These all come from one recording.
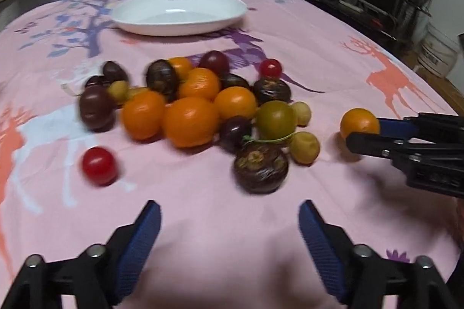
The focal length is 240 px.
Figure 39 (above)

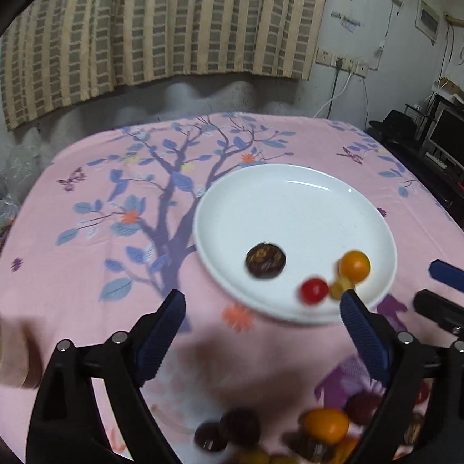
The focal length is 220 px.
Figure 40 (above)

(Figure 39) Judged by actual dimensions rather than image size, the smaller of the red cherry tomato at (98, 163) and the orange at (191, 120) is the red cherry tomato.
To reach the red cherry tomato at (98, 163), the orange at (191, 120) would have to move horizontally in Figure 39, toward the left.
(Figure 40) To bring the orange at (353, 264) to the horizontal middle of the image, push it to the left.
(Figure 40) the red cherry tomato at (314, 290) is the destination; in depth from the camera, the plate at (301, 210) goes closer
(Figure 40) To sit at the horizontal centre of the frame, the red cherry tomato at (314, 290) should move left.
